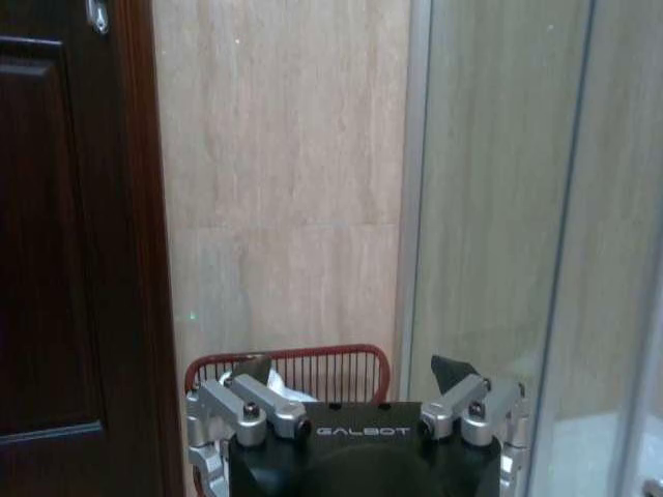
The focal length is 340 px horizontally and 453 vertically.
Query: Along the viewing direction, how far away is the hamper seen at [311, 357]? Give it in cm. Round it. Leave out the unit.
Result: 72
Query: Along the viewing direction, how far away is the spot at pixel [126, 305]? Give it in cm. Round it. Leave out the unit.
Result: 75
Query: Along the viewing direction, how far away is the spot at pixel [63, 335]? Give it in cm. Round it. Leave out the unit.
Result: 73
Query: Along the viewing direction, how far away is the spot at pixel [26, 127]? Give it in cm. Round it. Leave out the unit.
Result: 65
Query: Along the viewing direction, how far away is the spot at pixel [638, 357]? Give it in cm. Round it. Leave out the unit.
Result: 36
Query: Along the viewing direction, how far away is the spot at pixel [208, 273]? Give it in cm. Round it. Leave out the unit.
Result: 68
